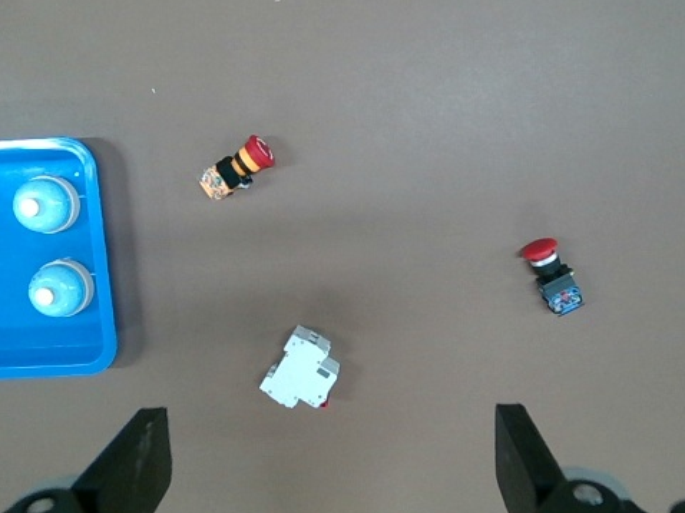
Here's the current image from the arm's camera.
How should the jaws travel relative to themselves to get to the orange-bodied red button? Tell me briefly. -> That's 12.3 cm to the left, 5.5 cm up and 42.6 cm forward.
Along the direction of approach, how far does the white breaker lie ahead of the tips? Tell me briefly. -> Approximately 41.7 cm.
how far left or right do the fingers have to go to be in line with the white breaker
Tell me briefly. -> Estimate: 5.7 cm to the left.
